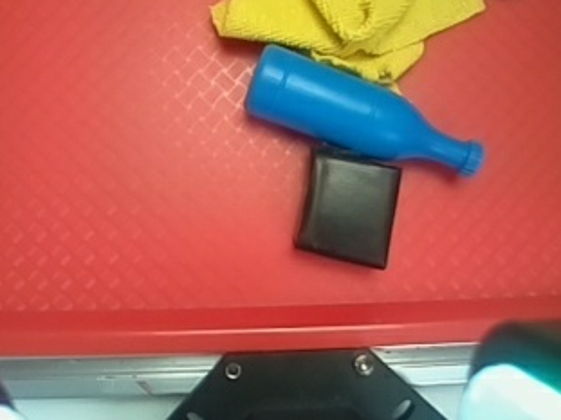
- Give the pixel coordinates of the tray.
- (65, 118)
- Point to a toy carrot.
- can't see any toy carrot
